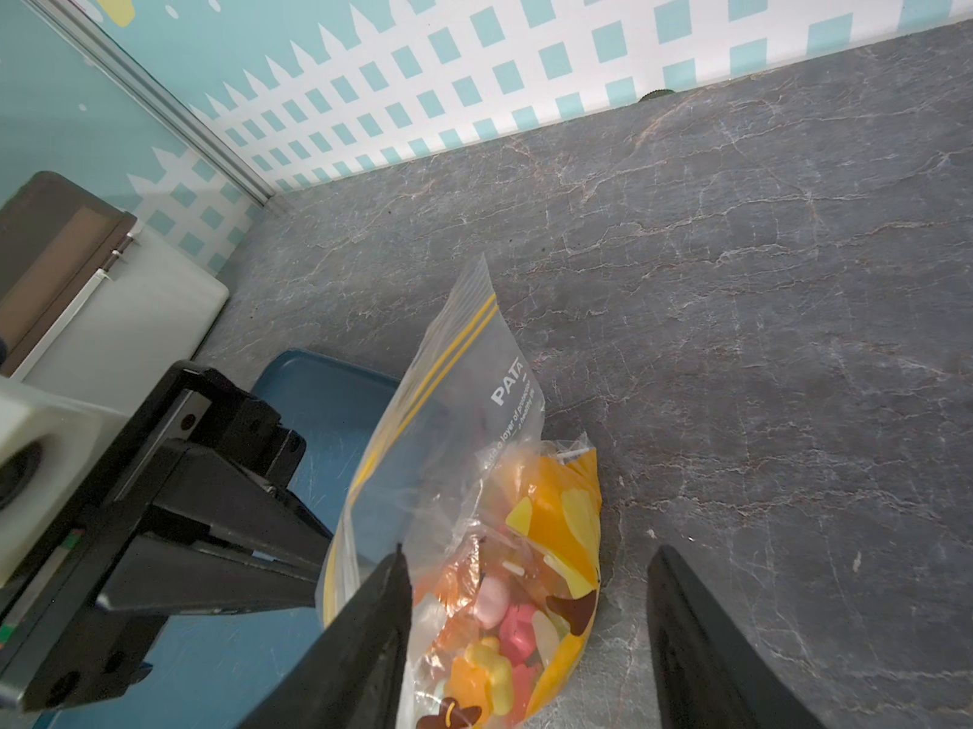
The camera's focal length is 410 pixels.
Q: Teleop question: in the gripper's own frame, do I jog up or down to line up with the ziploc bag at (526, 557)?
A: down
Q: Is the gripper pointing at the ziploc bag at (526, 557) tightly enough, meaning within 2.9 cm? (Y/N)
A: N
